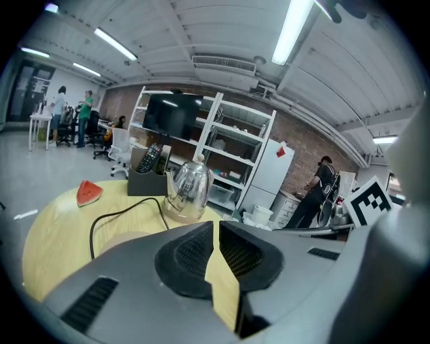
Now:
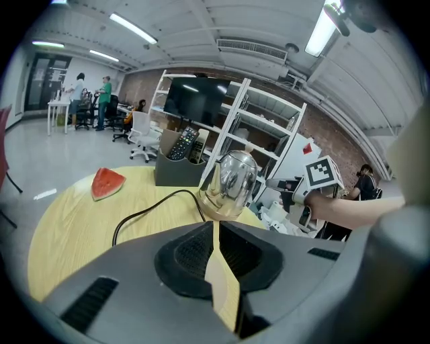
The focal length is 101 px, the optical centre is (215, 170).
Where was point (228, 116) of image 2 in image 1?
[204, 129]
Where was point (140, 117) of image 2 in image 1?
[120, 134]
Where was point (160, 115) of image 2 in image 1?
[140, 131]
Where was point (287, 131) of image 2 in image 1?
[259, 138]
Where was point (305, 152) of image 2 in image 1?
[278, 155]
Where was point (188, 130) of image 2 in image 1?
[153, 147]
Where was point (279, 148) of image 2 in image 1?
[255, 154]
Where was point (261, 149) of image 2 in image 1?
[236, 157]
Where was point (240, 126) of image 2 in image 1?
[217, 138]
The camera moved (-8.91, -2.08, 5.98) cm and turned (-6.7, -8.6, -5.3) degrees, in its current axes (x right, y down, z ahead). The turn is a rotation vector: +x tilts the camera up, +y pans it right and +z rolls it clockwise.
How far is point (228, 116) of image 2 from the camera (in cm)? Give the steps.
In image 1: (204, 129)
Lens distortion: too large to triangulate
Depth by eye ≈ 151.3 cm
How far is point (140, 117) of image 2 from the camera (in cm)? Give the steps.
In image 1: (120, 134)
Lens distortion: too large to triangulate
Depth by eye ≈ 157.1 cm
